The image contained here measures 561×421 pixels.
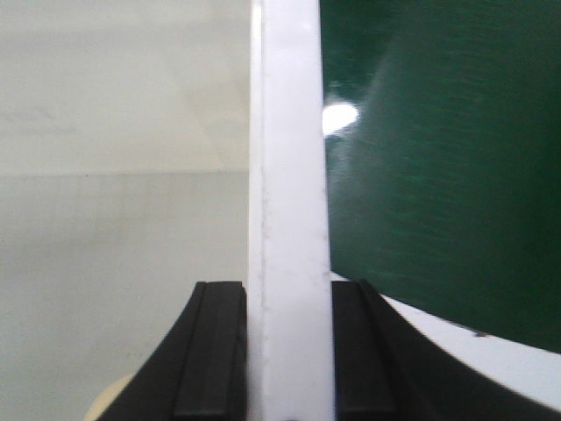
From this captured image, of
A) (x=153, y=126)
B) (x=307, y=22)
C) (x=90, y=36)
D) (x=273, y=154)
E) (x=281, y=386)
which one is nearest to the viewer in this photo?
(x=281, y=386)

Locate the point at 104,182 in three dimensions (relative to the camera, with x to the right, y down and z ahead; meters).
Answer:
(-0.140, -0.011, 0.349)

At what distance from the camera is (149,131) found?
0.280 metres

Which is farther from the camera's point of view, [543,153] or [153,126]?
[543,153]

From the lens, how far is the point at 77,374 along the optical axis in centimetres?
32.8

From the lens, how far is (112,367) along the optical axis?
348 mm

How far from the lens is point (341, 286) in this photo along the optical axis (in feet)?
0.335

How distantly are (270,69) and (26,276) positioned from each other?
1.001ft

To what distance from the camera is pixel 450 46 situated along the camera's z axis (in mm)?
514

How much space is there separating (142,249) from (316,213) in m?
0.251

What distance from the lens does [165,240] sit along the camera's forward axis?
328 millimetres

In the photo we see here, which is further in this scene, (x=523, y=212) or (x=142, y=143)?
(x=523, y=212)

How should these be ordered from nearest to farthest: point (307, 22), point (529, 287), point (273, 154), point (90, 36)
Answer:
point (273, 154)
point (307, 22)
point (90, 36)
point (529, 287)

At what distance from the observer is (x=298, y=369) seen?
8.3cm

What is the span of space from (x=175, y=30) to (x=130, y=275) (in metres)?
0.202

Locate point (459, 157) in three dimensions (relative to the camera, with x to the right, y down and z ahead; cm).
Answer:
(19.0, -4.1, 46.0)

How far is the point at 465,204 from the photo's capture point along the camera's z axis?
17.26 inches

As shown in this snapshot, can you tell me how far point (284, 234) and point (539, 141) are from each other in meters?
0.450

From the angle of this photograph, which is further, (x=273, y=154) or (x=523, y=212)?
(x=523, y=212)

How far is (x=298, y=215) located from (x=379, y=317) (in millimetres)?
29

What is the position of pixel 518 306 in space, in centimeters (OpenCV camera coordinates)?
(21.6, 10.0, 39.5)

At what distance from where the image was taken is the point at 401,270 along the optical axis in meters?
0.418
